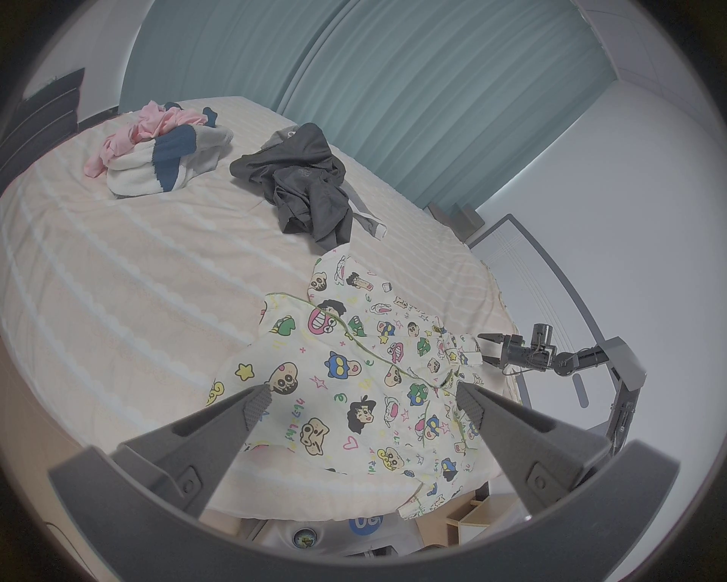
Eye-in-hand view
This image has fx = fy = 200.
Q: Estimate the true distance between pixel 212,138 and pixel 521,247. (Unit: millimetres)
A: 1553 mm
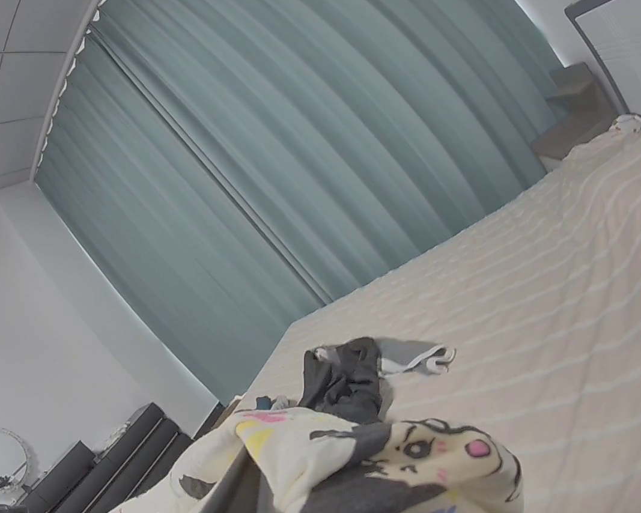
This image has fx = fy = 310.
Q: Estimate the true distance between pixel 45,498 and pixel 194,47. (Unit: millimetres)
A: 2972 mm
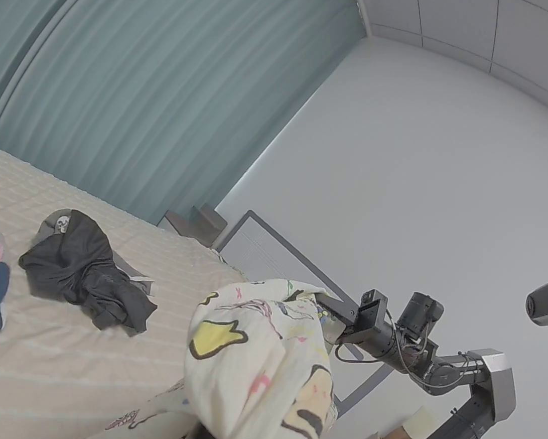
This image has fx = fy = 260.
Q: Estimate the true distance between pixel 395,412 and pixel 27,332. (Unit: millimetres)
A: 1648 mm
